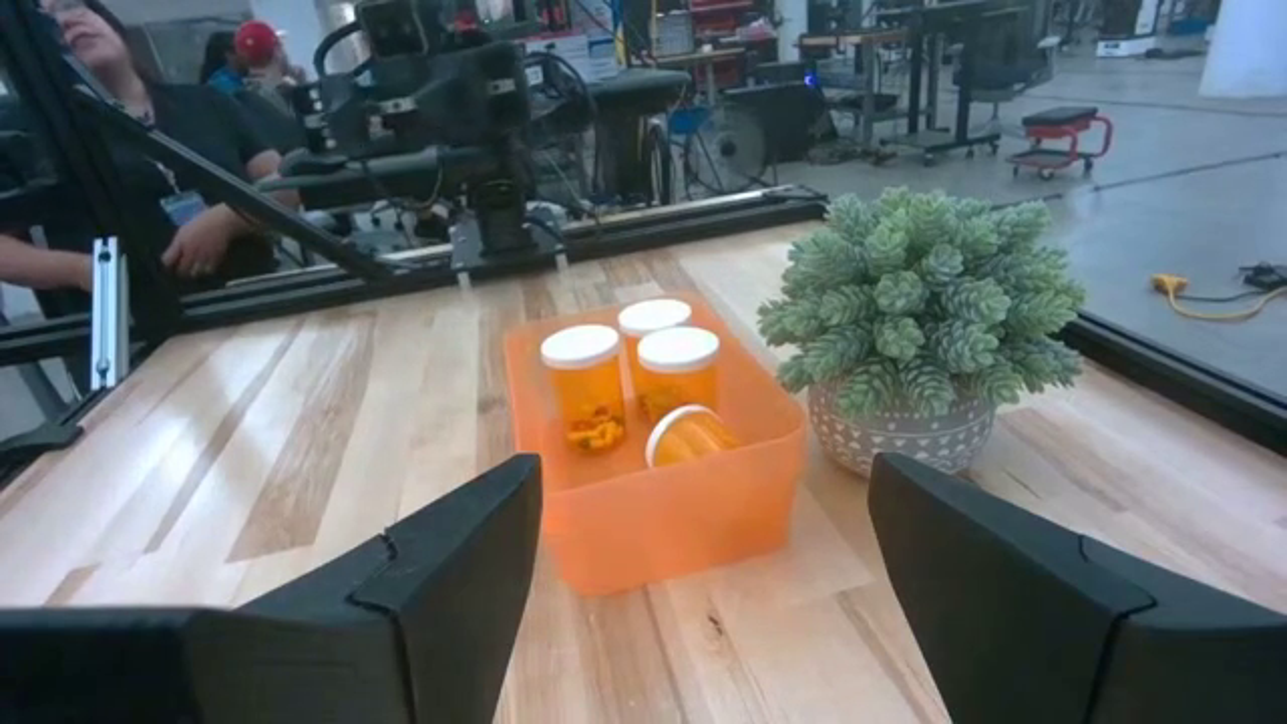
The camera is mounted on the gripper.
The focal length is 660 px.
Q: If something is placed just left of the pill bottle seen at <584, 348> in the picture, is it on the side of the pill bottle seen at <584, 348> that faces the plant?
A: no
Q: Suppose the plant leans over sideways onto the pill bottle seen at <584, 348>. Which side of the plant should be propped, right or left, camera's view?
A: left
